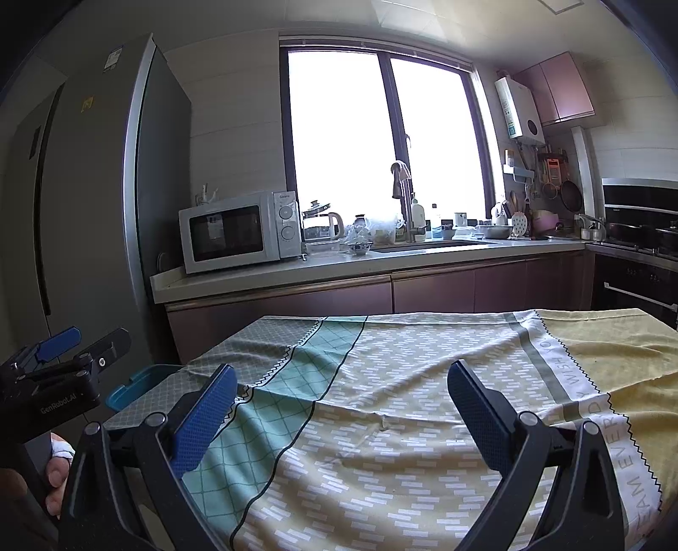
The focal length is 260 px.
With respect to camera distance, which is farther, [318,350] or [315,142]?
[315,142]

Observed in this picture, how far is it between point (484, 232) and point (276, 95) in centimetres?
142.6

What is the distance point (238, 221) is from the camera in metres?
0.857

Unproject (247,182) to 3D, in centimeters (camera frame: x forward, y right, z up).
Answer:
(115.8, -46.8, 55.8)

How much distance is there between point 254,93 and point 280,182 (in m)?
0.571

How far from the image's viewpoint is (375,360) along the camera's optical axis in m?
0.362

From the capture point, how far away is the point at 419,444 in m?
0.192

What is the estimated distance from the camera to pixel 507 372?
275 millimetres

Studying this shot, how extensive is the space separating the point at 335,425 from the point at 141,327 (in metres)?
0.664

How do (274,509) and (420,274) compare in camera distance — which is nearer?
(274,509)

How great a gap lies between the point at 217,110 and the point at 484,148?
1799mm

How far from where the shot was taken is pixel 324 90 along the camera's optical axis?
4.051ft

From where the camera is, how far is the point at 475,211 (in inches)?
63.92

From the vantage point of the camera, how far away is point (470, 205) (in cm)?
160.7

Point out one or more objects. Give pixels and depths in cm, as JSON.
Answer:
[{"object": "cloth", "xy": [382, 424], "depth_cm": 23.1}, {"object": "microwave", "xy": [237, 231], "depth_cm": 86.6}]

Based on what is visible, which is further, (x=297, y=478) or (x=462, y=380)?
(x=297, y=478)

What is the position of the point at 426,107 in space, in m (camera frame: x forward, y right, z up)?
(1.379, 0.580, 1.269)

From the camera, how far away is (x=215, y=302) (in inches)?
27.85
